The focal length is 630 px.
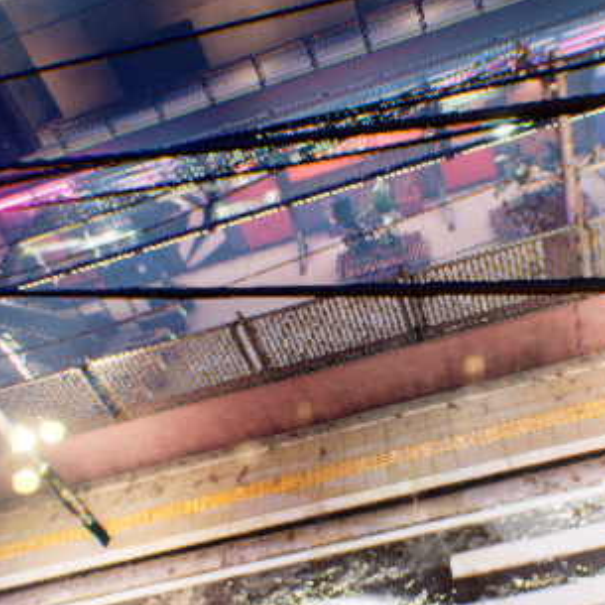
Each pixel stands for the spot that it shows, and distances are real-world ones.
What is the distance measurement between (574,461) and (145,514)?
6.61 m

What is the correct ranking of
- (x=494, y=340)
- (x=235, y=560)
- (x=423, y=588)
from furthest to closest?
(x=494, y=340) → (x=235, y=560) → (x=423, y=588)

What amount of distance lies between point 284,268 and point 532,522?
2485 centimetres

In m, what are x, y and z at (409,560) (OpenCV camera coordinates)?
(1.39, 3.36, 7.69)

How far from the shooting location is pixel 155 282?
35698 millimetres

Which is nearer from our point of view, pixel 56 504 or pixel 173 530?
pixel 173 530

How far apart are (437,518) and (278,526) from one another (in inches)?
91.6

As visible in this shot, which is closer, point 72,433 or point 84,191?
point 72,433

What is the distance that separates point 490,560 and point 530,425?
87.5 inches

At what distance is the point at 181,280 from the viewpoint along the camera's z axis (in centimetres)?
3493

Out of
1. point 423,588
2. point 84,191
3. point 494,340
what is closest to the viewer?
point 423,588

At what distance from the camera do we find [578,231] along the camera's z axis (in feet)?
28.5

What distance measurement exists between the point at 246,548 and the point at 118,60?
50.4 m

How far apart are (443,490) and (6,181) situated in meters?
6.77

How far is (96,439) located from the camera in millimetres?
10844

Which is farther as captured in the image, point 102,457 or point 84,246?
point 84,246

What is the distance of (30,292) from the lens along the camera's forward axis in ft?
9.75

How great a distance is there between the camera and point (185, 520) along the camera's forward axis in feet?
31.5

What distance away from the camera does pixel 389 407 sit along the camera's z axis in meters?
10.1

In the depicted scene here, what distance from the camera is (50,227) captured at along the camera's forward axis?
24892 millimetres

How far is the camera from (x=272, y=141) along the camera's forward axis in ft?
8.56

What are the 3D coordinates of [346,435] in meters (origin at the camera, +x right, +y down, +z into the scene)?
(0.73, 2.19, 9.98)

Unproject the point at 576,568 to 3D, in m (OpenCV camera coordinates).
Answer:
(3.21, 3.12, 6.73)
